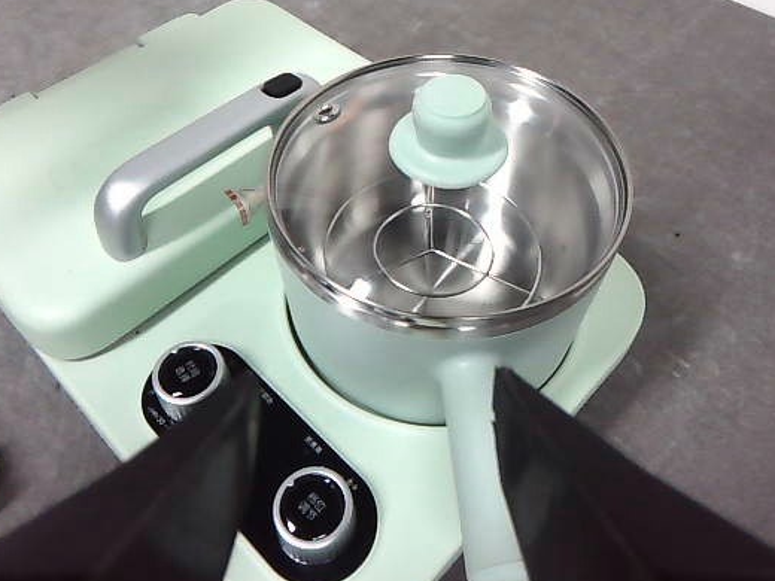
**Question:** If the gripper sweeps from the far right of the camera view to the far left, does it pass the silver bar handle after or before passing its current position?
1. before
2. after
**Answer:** 2

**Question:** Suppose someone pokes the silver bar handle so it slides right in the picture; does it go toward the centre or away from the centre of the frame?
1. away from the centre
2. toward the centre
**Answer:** 2

